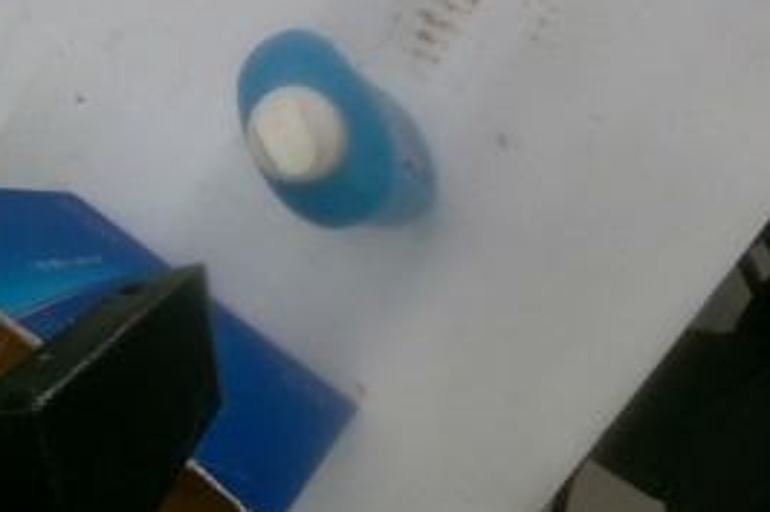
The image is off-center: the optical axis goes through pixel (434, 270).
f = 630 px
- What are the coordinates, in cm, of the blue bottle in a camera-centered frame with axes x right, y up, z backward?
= (-3.5, 4.7, -21.4)
